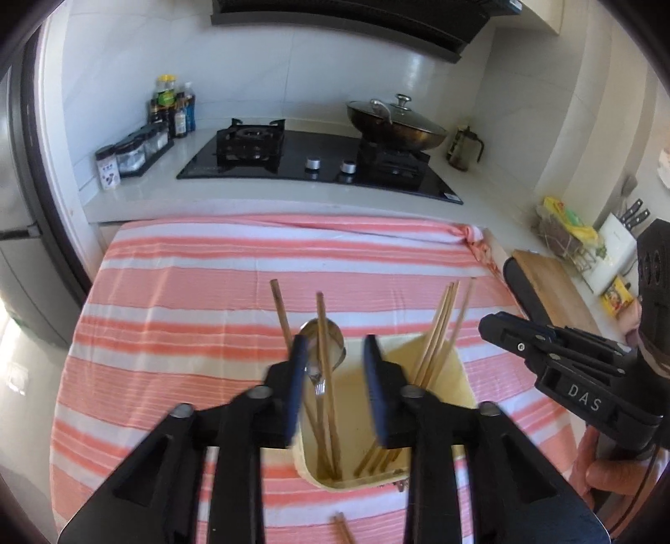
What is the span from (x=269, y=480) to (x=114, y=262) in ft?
1.528

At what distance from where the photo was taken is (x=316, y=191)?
534 mm

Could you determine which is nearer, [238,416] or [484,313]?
[238,416]

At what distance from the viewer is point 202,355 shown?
30.0 centimetres

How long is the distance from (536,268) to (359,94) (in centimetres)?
84.5

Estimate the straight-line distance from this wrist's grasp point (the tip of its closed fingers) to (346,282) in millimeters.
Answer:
309

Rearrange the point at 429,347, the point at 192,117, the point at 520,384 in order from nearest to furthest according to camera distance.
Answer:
the point at 429,347 < the point at 520,384 < the point at 192,117

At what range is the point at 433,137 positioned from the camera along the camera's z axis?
0.603m

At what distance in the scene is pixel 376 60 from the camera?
70.5 centimetres

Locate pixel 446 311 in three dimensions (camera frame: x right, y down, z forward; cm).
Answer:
(11.1, 3.4, 23.5)

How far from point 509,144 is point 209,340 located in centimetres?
105.1

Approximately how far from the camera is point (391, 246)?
20.72 inches

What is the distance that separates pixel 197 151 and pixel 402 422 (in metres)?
0.817

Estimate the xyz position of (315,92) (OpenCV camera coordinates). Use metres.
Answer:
(-0.064, -0.691, 0.789)

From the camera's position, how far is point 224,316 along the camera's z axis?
349mm

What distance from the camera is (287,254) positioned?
45.4cm

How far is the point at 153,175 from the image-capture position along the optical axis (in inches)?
19.91

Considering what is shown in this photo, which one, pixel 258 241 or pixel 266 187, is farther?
pixel 266 187

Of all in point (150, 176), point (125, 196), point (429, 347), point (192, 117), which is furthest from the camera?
point (192, 117)

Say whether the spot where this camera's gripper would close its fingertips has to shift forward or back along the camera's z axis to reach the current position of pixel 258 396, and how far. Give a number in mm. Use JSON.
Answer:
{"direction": "back", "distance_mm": 51}

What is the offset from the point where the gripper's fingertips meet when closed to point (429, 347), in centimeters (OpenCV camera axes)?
(9.6, 3.5, 10.6)

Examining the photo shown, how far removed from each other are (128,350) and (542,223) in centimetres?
106.4

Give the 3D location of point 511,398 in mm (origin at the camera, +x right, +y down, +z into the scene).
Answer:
(295, 201, 320)

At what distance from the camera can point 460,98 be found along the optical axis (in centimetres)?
81.0

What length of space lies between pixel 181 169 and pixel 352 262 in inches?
19.37

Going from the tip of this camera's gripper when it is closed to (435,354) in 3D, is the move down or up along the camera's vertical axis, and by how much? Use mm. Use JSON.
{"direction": "down", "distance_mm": 42}

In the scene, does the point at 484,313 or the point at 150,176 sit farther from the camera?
the point at 150,176
